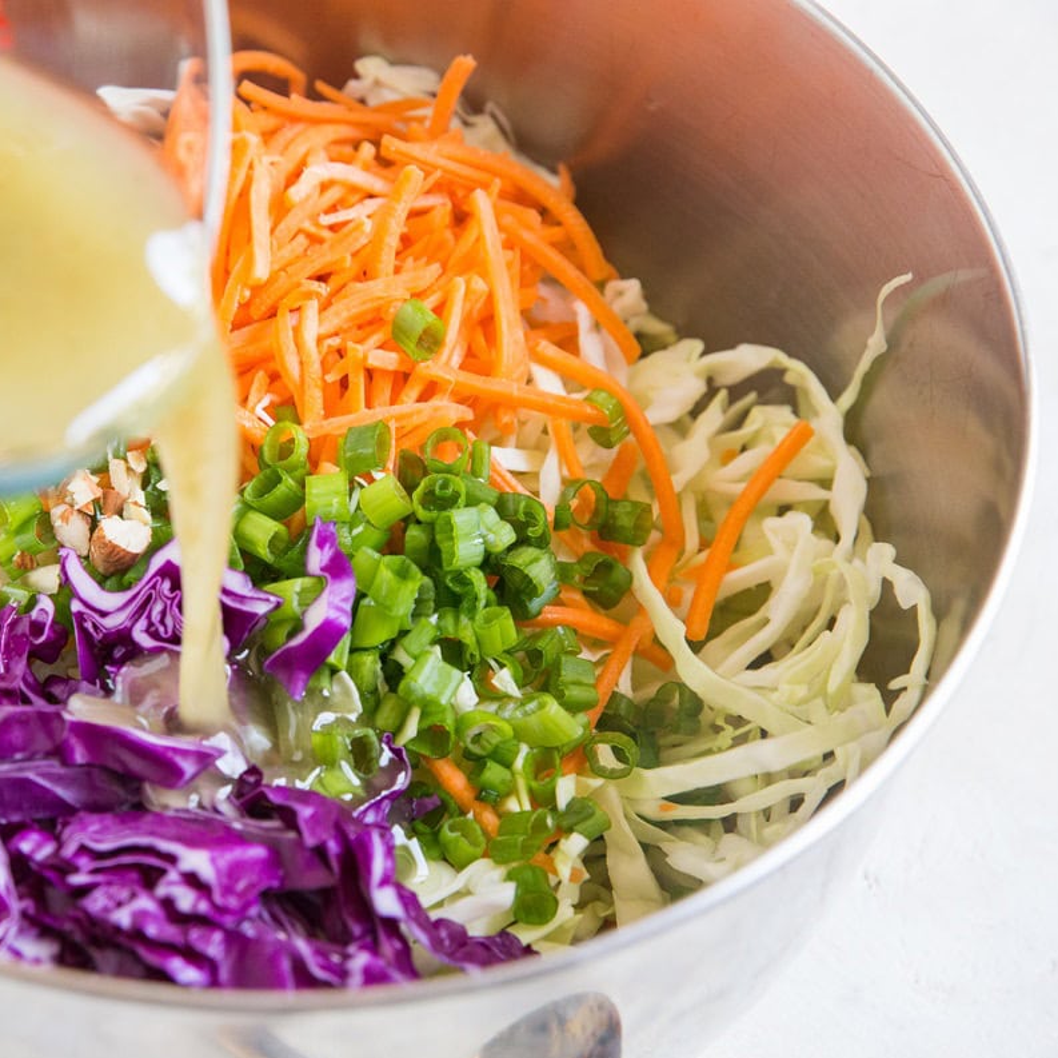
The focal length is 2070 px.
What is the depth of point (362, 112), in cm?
45.3
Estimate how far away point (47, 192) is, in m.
0.33
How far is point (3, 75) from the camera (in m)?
0.34
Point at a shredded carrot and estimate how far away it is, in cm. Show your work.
Pixel: (737, 529)
Edges: (685, 633), (801, 419)
Size in the image = √((801 - 685)² + (633 - 419)²) = 243 px
Real size ≈ 4.8 cm
Distance = focal length · real size / size in the image = 2070 · 4.8 / 243 = 40.9 cm
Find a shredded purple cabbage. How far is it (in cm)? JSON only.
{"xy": [68, 795], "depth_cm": 34.5}
